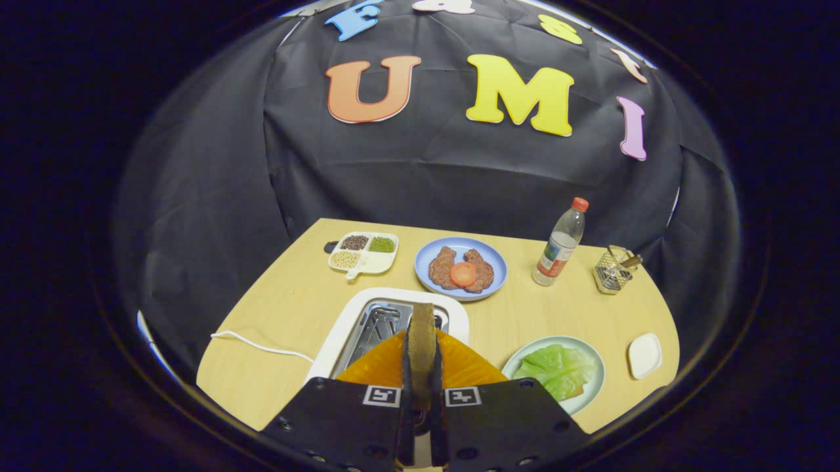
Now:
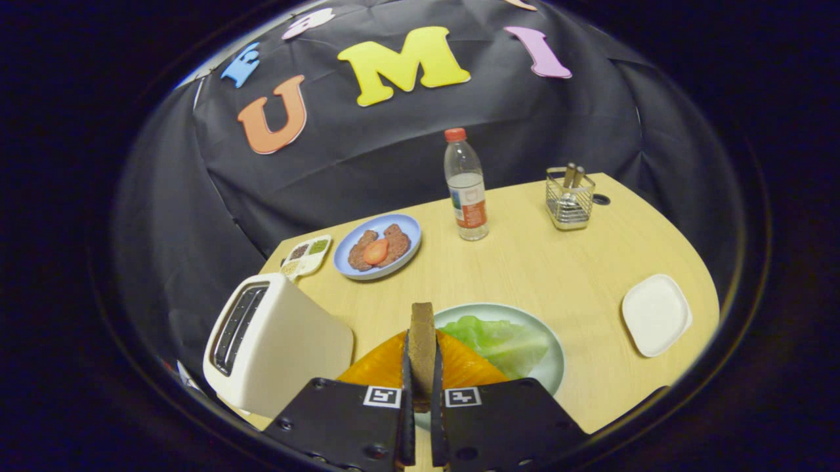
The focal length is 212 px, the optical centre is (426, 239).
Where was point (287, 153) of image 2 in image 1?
[367, 130]
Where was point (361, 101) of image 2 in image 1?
[470, 113]
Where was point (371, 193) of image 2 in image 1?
[438, 204]
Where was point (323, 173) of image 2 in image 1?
[400, 168]
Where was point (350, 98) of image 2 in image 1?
[460, 105]
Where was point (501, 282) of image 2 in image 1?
[563, 323]
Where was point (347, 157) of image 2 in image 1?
[432, 162]
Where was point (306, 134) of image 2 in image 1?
[397, 119]
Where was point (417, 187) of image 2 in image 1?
[477, 213]
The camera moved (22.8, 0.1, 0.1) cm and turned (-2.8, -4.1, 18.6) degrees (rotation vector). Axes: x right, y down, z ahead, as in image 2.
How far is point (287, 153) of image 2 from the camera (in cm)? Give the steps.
Same point in image 1: (367, 130)
Lens distortion: too large to triangulate
Depth by eye ≈ 56.3 cm
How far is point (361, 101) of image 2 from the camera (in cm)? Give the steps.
Same point in image 1: (470, 113)
Lens distortion: too large to triangulate
Depth by eye ≈ 49.7 cm
